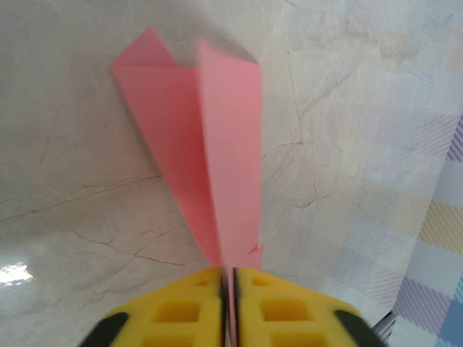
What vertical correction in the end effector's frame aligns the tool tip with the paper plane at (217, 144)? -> Up: 0.9in
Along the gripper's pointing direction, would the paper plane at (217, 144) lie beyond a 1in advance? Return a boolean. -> True
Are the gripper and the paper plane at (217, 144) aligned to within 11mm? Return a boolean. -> False
